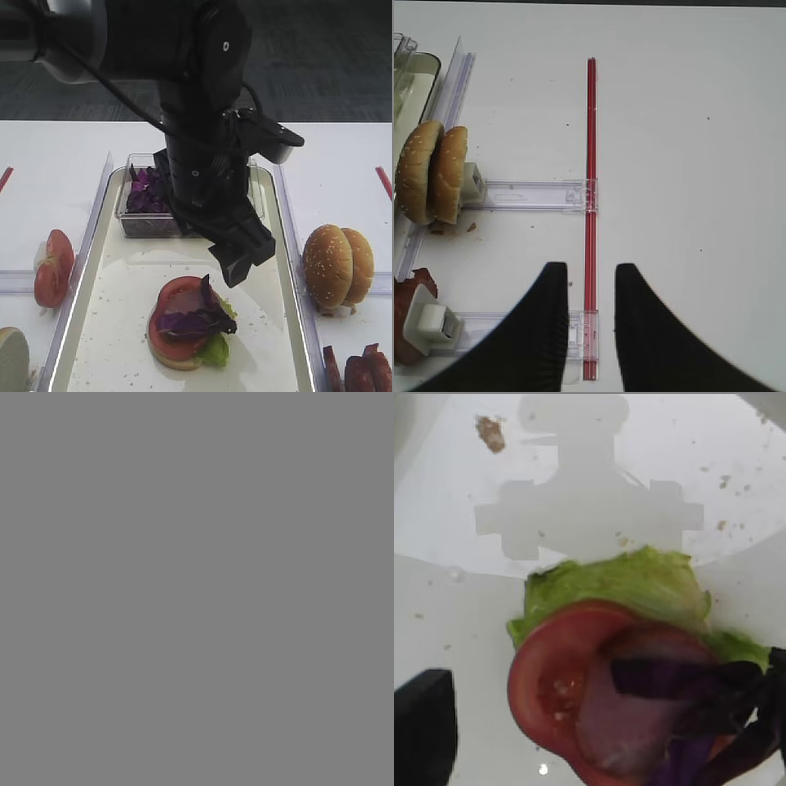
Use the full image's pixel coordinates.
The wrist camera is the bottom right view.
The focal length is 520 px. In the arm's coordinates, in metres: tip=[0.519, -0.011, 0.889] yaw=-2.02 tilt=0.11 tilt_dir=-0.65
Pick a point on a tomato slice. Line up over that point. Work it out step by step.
Tomato slice: at (549, 684)
Where the gripper would land: (613, 613)
Gap right in the picture ≈ -0.025 m
Gap up in the picture ≈ -0.027 m
Picture right, in the arm's axes = (cos(yaw), sin(yaw)) = (cos(-2.02), sin(-2.02)) = (-0.434, -0.901)
Picture up, in the arm's axes = (-sin(yaw), cos(yaw)) = (0.901, -0.434)
Move = gap right × picture right + gap up × picture up = -0.025 × (-0.434, -0.901) + (-0.027) × (0.901, -0.434) = (-0.013, 0.034) m
Target = tip + move = (0.519, -0.011) + (-0.013, 0.034) = (0.506, 0.023) m
Distance to move = √((-0.013)² + 0.034²) = 0.036 m
Lined up already (within 0.02 m)? 0.036 ≥ 0.02, so no
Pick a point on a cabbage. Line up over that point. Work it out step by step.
Cabbage: at (701, 720)
Where the gripper would land: (613, 613)
Gap right in the picture ≈ 0.029 m
Gap up in the picture ≈ -0.032 m
Picture right, in the arm's axes = (cos(yaw), sin(yaw)) = (cos(-2.02), sin(-2.02)) = (-0.434, -0.901)
Picture up, in the arm's axes = (-sin(yaw), cos(yaw)) = (0.901, -0.434)
Move = gap right × picture right + gap up × picture up = 0.029 × (-0.434, -0.901) + (-0.032) × (0.901, -0.434) = (-0.041, -0.012) m
Target = tip + move = (0.519, -0.011) + (-0.041, -0.012) = (0.478, -0.023) m
Distance to move = √((-0.041)² + (-0.012)²) = 0.043 m
Lined up already (within 0.02 m)? 0.043 ≥ 0.02, so no
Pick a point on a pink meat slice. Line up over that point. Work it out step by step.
Pink meat slice: at (621, 720)
Where the gripper would land: (613, 613)
Gap right in the picture ≈ 0.002 m
Gap up in the picture ≈ -0.037 m
Picture right, in the arm's axes = (cos(yaw), sin(yaw)) = (cos(-2.02), sin(-2.02)) = (-0.434, -0.901)
Picture up, in the arm's axes = (-sin(yaw), cos(yaw)) = (0.901, -0.434)
Move = gap right × picture right + gap up × picture up = 0.002 × (-0.434, -0.901) + (-0.037) × (0.901, -0.434) = (-0.034, 0.014) m
Target = tip + move = (0.519, -0.011) + (-0.034, 0.014) = (0.485, 0.003) m
Distance to move = √((-0.034)² + 0.014²) = 0.037 m
Lined up already (within 0.02 m)? 0.037 ≥ 0.02, so no
